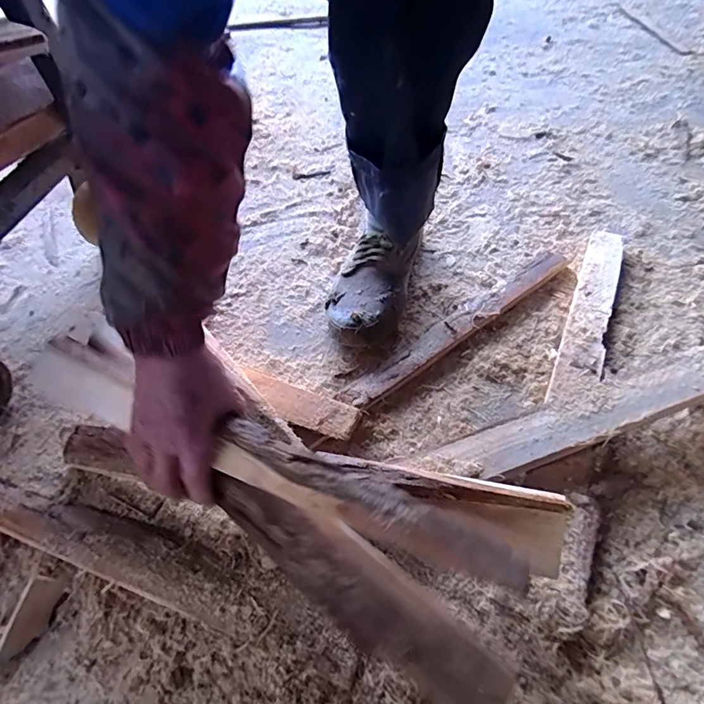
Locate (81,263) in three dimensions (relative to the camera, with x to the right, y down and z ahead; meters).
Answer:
(-0.433, -0.142, 0.716)

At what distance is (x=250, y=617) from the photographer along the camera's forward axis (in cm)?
37.7

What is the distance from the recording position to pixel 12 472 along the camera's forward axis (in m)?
0.51

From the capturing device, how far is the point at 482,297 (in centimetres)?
57.8

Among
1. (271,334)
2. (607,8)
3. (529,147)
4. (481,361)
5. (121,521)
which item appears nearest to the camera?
(121,521)

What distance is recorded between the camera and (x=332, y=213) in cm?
73.6

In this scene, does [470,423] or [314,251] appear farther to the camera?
[314,251]

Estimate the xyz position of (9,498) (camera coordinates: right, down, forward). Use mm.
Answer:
(-367, 157, 479)

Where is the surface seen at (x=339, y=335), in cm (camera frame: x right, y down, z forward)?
(-1.5, -2.0, 53.5)

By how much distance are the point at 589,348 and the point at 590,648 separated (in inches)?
11.60

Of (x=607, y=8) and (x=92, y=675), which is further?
(x=607, y=8)

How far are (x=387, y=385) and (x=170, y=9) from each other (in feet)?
1.23

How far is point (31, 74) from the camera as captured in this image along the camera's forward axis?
0.53 metres

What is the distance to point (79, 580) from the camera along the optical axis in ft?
1.39

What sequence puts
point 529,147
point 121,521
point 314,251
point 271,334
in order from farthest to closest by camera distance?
point 529,147 > point 314,251 > point 271,334 > point 121,521

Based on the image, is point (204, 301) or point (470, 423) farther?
point (470, 423)

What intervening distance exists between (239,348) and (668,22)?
1.24 meters

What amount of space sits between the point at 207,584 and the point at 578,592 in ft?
1.04

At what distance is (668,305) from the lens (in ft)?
1.82

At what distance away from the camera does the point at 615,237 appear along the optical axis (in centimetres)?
60.7

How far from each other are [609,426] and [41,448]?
2.041 feet

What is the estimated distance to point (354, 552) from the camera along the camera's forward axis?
1.123ft

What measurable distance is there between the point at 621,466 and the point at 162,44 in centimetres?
51.1
